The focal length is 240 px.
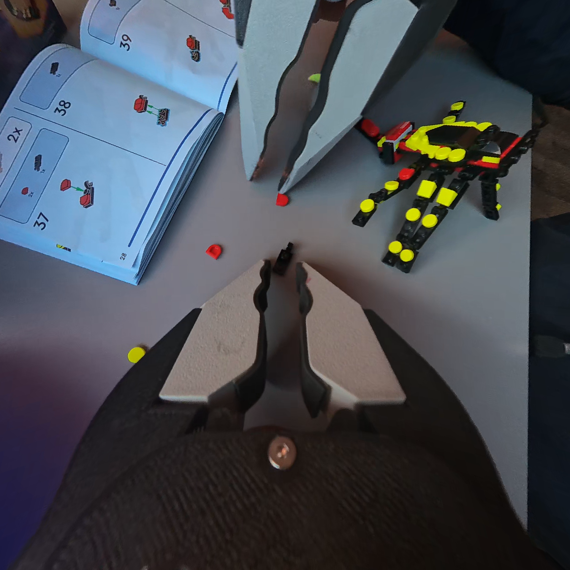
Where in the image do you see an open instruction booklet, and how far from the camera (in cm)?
(108, 147), 13.8 cm

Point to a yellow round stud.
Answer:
[135,353]

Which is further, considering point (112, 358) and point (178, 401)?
point (112, 358)

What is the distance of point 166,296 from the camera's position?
14.1 cm

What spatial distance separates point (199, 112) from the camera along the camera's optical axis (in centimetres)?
15.7

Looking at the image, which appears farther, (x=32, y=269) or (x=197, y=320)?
(x=32, y=269)

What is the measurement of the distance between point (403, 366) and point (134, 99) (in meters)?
0.20

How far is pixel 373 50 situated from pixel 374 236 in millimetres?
100

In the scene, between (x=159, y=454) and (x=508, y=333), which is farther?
(x=508, y=333)

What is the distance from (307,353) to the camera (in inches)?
3.00

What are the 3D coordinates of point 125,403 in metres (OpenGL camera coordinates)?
(-0.042, -0.031, -0.062)

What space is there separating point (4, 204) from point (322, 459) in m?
0.20

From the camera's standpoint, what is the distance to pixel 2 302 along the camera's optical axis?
0.12m

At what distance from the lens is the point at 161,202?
0.447 ft

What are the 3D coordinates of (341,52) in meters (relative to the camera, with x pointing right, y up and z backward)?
(0.026, 0.106, -0.109)

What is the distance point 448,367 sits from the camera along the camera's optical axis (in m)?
0.16

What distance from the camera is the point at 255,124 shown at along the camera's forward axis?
12.9 centimetres

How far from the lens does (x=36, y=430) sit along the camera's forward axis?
11.6cm

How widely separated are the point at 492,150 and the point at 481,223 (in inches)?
3.25
